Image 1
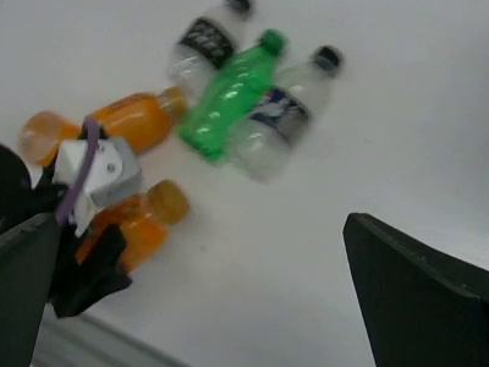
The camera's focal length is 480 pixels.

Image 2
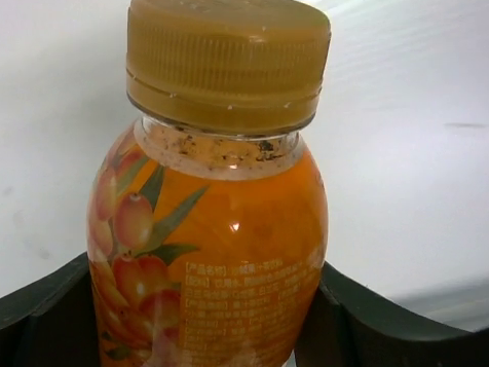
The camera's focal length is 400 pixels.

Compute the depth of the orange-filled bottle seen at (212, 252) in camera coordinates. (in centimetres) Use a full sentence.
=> The range from the camera to the orange-filled bottle seen at (212, 252) is 8.4 centimeters.
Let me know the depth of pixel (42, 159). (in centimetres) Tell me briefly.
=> From the lens, pixel (42, 159) is about 26.3 centimeters away.
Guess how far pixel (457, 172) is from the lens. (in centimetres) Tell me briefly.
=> From the lens, pixel (457, 172) is about 28.2 centimeters away.
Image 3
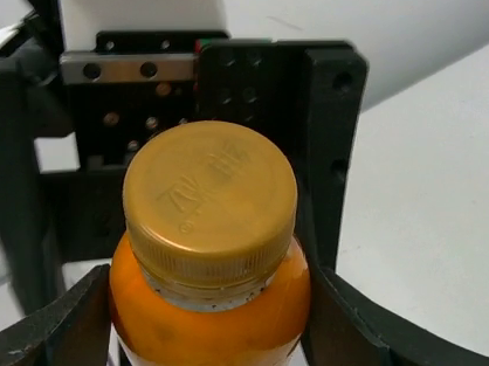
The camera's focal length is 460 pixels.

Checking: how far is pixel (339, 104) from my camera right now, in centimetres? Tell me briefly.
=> Pixel (339, 104) sits 17.8 centimeters from the camera.
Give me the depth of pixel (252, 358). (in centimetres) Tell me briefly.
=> Pixel (252, 358) lies at roughly 11.6 centimeters from the camera.
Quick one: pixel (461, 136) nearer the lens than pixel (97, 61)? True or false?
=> False.
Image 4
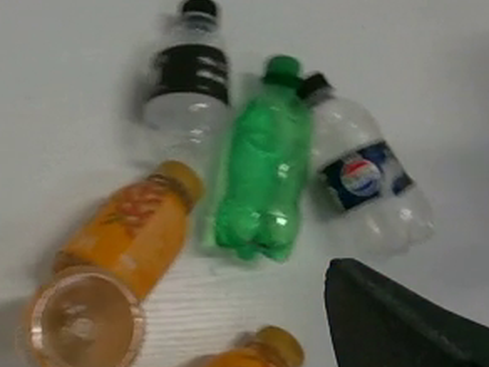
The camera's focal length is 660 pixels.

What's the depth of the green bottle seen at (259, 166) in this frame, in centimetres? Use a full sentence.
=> Judging by eye, the green bottle seen at (259, 166) is 47.7 centimeters from the camera.
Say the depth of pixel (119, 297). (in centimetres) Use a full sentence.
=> Judging by eye, pixel (119, 297) is 33.0 centimeters from the camera.
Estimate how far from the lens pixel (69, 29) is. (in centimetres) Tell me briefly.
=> The range from the camera to pixel (69, 29) is 48.7 centimeters.
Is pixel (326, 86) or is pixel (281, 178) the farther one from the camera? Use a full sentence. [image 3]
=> Out of pixel (326, 86) and pixel (281, 178), the one further from the camera is pixel (326, 86).
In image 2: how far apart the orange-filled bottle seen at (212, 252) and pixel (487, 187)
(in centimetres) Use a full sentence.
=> The segment joining the orange-filled bottle seen at (212, 252) and pixel (487, 187) has a length of 26.7 centimeters.
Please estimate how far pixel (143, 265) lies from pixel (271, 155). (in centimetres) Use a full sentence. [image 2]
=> The actual distance between pixel (143, 265) and pixel (271, 155) is close to 3.8 centimeters.
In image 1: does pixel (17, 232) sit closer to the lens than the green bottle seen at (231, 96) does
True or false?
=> True.
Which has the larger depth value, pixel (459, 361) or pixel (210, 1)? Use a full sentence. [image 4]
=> Seen from the camera, of pixel (459, 361) and pixel (210, 1) the further one is pixel (210, 1).
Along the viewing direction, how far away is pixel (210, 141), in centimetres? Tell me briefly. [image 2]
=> The range from the camera to pixel (210, 141) is 8.6 centimeters.
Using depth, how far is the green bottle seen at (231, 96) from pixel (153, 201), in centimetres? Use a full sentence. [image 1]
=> The 3D distance between the green bottle seen at (231, 96) and pixel (153, 201) comes to 14.0 centimeters.
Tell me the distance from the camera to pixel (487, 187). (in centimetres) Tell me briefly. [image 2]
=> In camera coordinates, pixel (487, 187) has a depth of 28.7 centimeters.
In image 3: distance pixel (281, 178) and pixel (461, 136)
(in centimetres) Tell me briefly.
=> Pixel (281, 178) and pixel (461, 136) sit about 65.3 centimeters from each other.
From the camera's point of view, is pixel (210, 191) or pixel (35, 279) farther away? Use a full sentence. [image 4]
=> Comparing pixel (210, 191) and pixel (35, 279), the more distant object is pixel (210, 191).
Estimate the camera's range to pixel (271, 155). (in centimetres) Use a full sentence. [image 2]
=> Seen from the camera, pixel (271, 155) lies at a depth of 9.2 centimeters.
